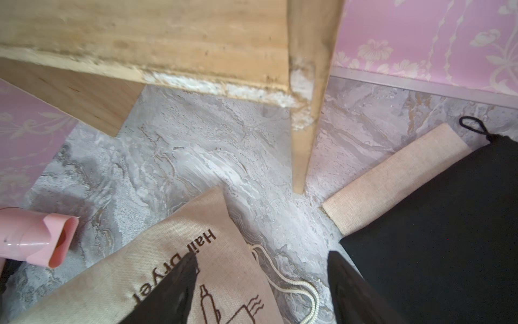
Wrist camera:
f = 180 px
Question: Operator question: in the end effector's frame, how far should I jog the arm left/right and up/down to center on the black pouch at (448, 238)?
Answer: 21.6 centimetres right, then 8.1 centimetres down

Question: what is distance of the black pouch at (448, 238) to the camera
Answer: 20.8 centimetres

